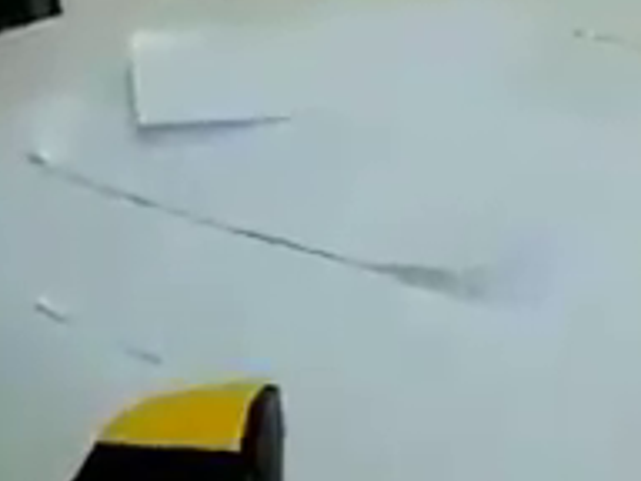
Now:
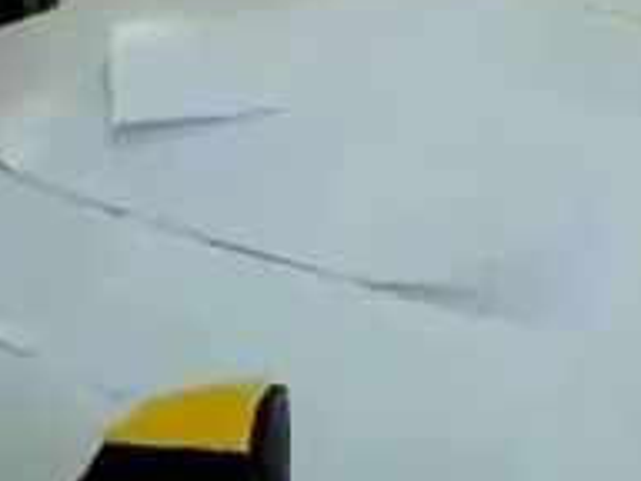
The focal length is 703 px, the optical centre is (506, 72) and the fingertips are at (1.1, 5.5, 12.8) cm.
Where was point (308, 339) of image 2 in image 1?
[325, 321]
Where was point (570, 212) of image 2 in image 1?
[557, 219]
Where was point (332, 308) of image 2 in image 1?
[350, 293]
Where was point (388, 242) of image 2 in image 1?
[397, 238]
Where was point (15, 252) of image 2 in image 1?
[49, 235]
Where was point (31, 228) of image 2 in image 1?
[64, 214]
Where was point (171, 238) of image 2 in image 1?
[200, 228]
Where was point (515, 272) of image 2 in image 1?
[509, 269]
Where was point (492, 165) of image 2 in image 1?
[487, 174]
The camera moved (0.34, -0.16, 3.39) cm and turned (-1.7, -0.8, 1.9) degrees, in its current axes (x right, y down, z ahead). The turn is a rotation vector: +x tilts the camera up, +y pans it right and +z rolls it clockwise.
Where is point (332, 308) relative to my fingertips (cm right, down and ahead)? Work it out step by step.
In image 1: (350, 293)
Lens distortion: too large to triangulate
Depth ~ 20.2 cm
Right of the camera ~ -5.3 cm
Down from the camera ~ 7.2 cm
Offset = (right, down, depth) - fingertips = (-5.3, 7.2, 20.2) - (1.1, 5.5, 12.8) = (-6.4, 1.7, 7.4) cm
If I closed now, would that point be between the fingertips? no
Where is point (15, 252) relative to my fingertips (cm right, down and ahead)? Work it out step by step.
In image 1: (49, 235)
Lens distortion: too large to triangulate
Depth ~ 22.0 cm
Right of the camera ~ -19.3 cm
Down from the camera ~ 7.0 cm
Offset = (right, down, depth) - fingertips = (-19.3, 7.0, 22.0) - (1.1, 5.5, 12.8) = (-20.4, 1.5, 9.2) cm
If I closed now, would that point be between the fingertips? no
